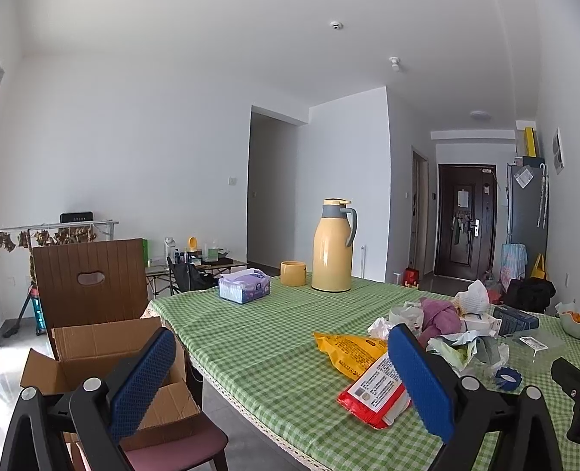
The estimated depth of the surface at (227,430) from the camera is ninety-six centimetres.
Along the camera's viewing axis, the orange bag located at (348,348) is thirty-eight centimetres out.
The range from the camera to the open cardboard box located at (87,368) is forty-three centimetres.
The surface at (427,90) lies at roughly two hundred seventy-six centimetres from the camera.
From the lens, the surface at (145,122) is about two hundred twenty-five centimetres away.
